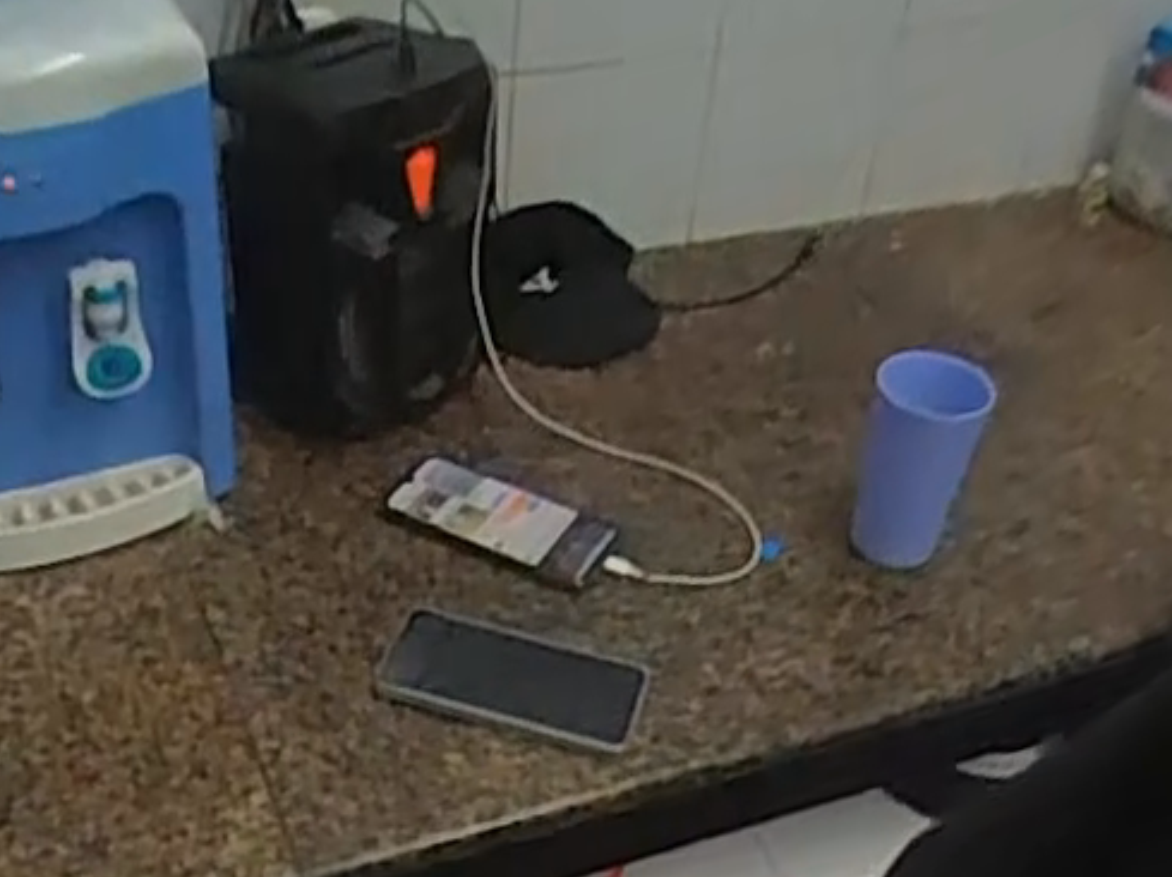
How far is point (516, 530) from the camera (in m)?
1.081
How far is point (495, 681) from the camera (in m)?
0.961
